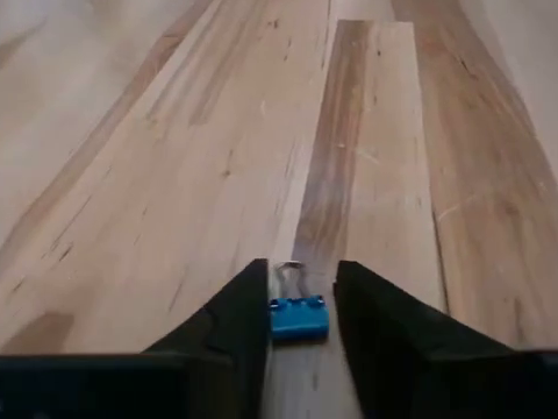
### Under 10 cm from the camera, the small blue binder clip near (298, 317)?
yes

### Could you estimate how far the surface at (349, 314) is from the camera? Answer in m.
0.088 m

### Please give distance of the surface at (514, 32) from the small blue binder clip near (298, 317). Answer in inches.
5.9 in

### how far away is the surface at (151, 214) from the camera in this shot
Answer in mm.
104 mm

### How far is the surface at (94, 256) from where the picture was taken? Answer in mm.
97 mm

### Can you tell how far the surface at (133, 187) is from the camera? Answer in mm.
111 mm

